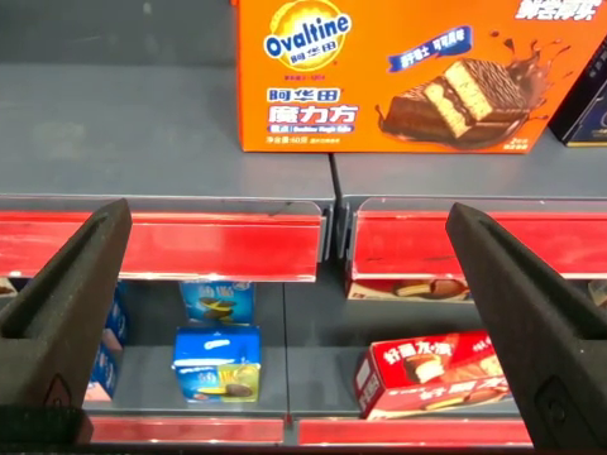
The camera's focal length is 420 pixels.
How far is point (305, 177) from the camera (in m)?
0.242
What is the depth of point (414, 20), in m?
0.195
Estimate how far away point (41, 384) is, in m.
0.071
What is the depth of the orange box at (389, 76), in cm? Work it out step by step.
Physical size ≈ 17.9 cm
Edge pixels: (238, 76), (577, 76)
Apparent size = 577 - 238 = 339 px
Depth = focal length × physical size / apparent size = 420 × 17.9 / 339 = 22.2 cm
